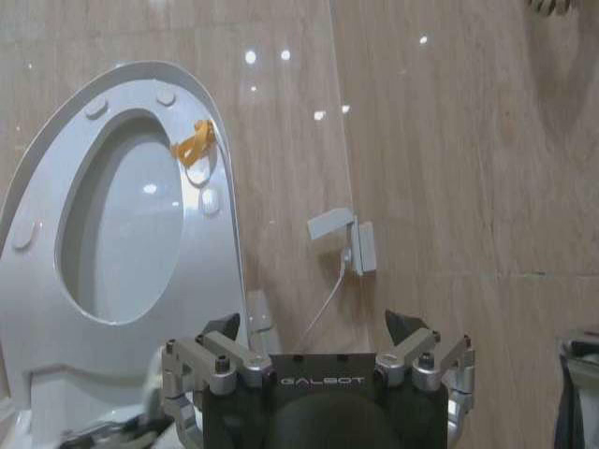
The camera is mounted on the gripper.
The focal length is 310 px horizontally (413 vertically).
lens-to-pixel (8, 54) distance = 82.2 cm
farther one between the lid at (131, 86) and pixel (395, 64) = the lid at (131, 86)
the lid at (131, 86)–pixel (546, 75) distance = 64.8 cm
depth excess of pixel (15, 100) over pixel (546, 75) = 57.3 cm
pixel (266, 253) range from camera = 84.3 cm
pixel (519, 426) z-depth = 28.9 cm
distance pixel (519, 426) to pixel (481, 121) = 22.9 cm
3D dist pixel (395, 64) to pixel (266, 253) = 49.4 cm
